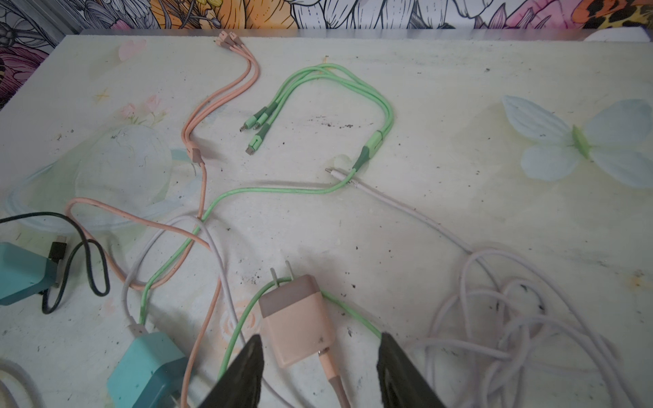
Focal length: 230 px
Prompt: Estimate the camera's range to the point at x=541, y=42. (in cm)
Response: 22.9 centimeters

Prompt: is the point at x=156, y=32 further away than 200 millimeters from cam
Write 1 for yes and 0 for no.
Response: 1

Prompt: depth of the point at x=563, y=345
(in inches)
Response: 5.7 inches

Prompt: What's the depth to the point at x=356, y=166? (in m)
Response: 0.205 meters

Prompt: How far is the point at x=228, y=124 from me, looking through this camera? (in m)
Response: 0.268 meters

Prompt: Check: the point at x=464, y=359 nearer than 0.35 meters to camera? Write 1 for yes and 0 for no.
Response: 1

